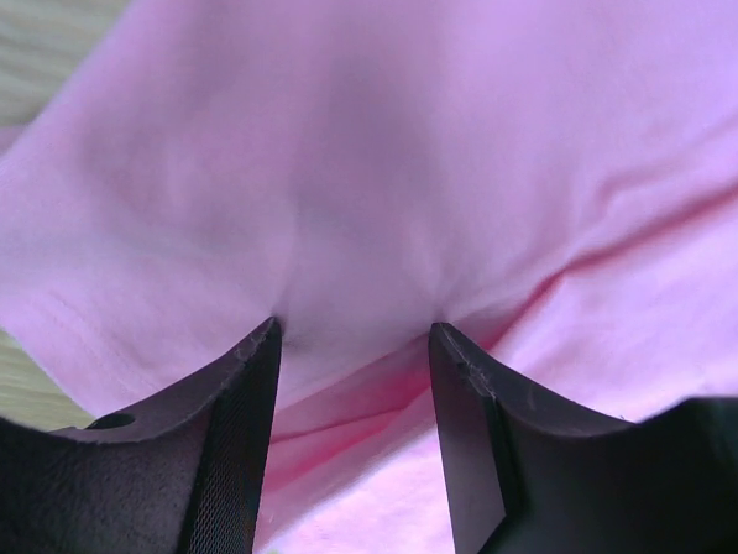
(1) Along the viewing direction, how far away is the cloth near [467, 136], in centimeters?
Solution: It's roughly 12.3 cm from the lens.
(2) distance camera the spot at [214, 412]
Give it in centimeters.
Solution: Roughly 8.1 cm from the viewpoint.
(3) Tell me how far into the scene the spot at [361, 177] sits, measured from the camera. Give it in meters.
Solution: About 0.128 m from the camera.
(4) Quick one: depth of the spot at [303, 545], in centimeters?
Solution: Maybe 19.2 cm.
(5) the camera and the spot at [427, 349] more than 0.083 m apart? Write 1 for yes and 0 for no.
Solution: 1
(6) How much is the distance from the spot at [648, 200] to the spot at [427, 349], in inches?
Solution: Somewhere around 3.0 in.
